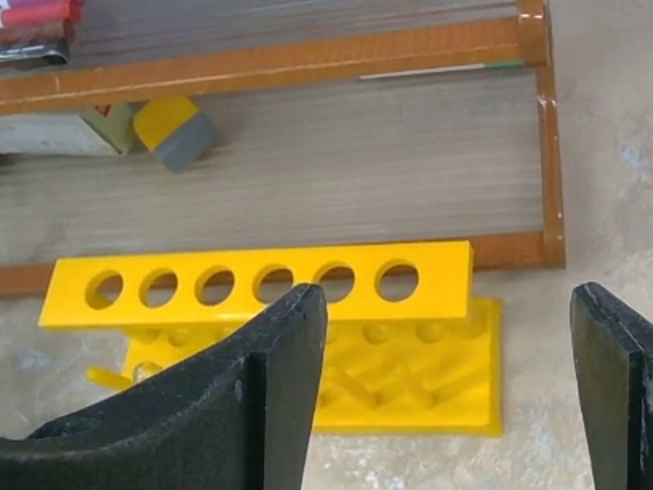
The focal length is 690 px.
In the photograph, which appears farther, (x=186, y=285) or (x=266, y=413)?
(x=186, y=285)

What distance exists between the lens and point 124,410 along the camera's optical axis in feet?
0.284

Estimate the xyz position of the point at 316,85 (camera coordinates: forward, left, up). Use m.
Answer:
(0.517, 0.006, 0.117)

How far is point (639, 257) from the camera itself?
38.1 cm

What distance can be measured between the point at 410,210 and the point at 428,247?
120mm

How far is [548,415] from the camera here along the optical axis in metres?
0.365

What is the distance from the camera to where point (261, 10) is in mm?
349

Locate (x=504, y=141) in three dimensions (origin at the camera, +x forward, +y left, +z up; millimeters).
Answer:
(444, -118, 68)

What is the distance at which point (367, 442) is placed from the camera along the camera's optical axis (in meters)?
0.395

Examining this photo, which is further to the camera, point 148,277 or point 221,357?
point 148,277

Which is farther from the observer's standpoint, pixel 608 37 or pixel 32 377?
pixel 32 377

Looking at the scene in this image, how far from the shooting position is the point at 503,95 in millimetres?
460

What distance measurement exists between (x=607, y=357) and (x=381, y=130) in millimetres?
386

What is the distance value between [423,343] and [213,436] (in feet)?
1.037

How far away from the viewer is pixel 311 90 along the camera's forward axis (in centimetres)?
51.6

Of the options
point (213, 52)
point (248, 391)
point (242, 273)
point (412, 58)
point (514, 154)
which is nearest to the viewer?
point (248, 391)

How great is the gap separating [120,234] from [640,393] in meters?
0.468

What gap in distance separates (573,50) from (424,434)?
278mm

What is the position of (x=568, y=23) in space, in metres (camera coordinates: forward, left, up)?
(0.469, -0.172, 0.159)

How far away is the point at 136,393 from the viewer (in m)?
0.096

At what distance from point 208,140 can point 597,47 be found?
278mm

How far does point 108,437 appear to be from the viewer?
0.242ft

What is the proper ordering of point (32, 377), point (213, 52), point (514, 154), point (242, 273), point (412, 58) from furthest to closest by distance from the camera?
point (32, 377) → point (514, 154) → point (242, 273) → point (213, 52) → point (412, 58)
